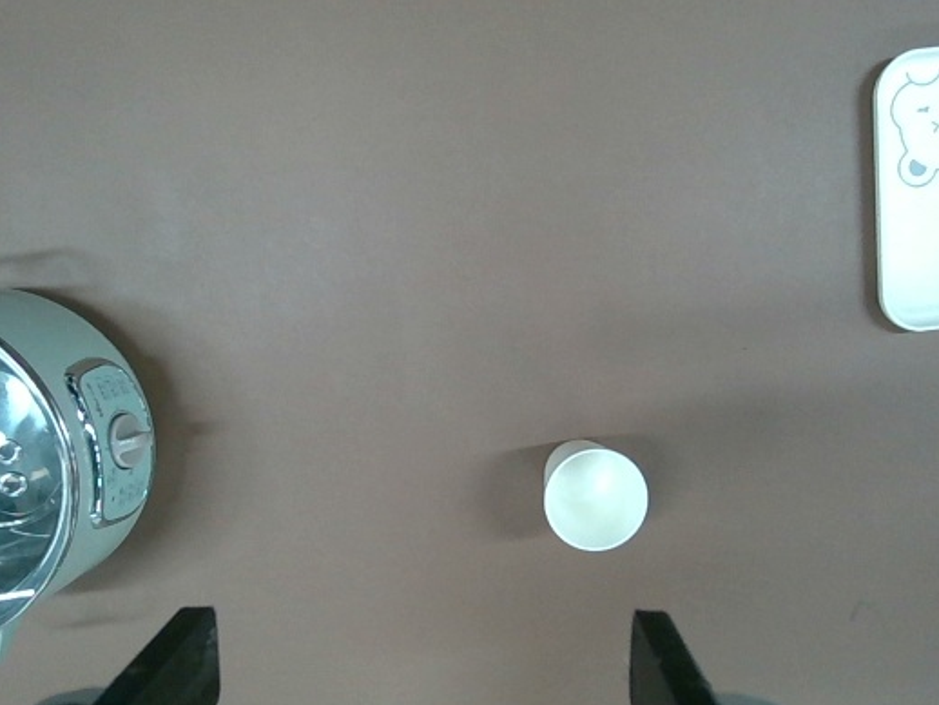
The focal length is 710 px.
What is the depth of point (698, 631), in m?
0.618
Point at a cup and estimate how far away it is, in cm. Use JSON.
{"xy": [593, 488], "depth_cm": 51.1}
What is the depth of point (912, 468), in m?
0.599
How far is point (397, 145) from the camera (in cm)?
56.2
